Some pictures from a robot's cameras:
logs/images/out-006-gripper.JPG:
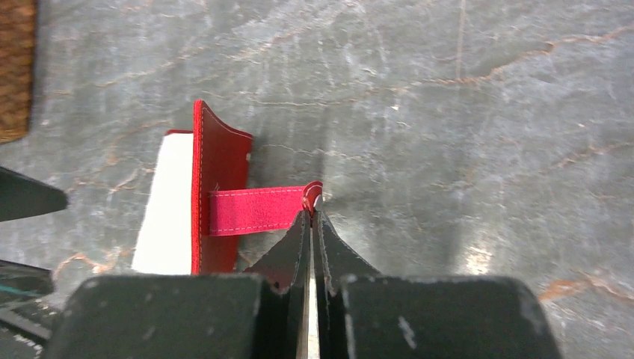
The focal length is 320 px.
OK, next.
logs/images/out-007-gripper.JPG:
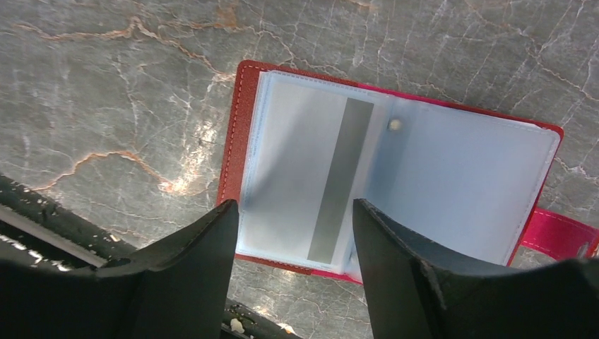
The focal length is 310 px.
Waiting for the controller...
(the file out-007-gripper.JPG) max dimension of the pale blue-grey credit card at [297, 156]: 0.097m
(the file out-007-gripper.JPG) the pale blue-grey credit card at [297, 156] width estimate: 0.061m
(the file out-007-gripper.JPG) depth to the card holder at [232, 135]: 0.156m
